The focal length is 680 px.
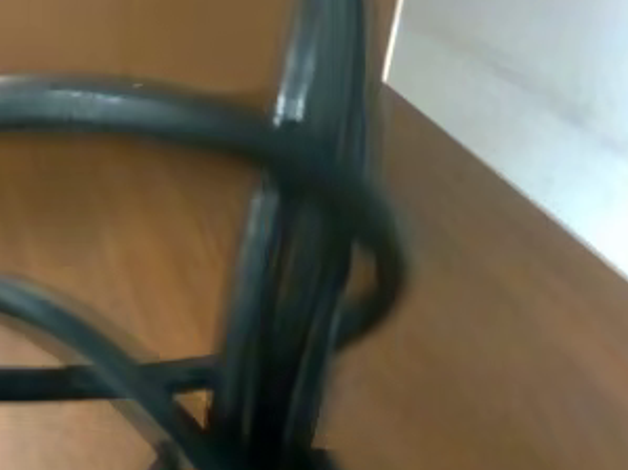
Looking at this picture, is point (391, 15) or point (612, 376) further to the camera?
point (391, 15)

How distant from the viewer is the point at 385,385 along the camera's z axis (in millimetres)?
585

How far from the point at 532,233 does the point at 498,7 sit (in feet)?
0.985

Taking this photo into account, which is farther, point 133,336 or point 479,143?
point 479,143

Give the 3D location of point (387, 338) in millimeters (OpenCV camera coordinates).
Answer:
(66, 95, 634)

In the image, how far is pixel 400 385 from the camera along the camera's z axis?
1.927 ft

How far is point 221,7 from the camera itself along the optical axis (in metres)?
0.967

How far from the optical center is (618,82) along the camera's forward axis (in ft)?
2.464

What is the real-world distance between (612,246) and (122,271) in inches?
20.97

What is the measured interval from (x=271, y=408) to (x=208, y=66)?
97.7 centimetres

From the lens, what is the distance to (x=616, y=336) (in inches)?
26.95

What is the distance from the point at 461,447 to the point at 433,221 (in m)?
0.329

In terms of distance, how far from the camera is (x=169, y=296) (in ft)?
2.091

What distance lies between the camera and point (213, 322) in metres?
0.617

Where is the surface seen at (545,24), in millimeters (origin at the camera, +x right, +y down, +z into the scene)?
(270, -249, 830)

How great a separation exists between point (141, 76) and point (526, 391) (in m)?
0.676

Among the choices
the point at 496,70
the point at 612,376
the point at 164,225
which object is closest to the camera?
the point at 612,376

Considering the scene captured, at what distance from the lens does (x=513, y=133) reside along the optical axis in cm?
90.0

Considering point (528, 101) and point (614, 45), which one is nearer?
point (614, 45)

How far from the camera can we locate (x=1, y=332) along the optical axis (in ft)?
1.834

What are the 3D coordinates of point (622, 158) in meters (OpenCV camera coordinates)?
(0.328, -0.082, 0.758)

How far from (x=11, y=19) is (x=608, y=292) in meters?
0.784

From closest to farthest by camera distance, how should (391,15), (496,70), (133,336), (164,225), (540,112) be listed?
(133,336)
(164,225)
(540,112)
(496,70)
(391,15)
